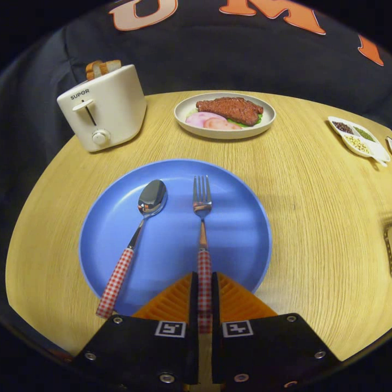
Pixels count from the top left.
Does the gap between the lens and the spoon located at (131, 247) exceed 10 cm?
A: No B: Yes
B
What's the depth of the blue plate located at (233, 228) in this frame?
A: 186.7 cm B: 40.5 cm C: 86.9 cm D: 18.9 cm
D
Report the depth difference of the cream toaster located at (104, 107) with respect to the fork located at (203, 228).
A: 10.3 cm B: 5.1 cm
B
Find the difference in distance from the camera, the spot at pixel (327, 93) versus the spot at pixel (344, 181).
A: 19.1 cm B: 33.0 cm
A
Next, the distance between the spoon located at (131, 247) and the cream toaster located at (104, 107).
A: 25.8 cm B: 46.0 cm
A
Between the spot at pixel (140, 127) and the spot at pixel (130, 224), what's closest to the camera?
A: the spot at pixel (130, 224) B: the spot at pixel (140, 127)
A
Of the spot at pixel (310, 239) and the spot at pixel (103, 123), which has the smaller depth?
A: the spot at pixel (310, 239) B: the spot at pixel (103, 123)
A
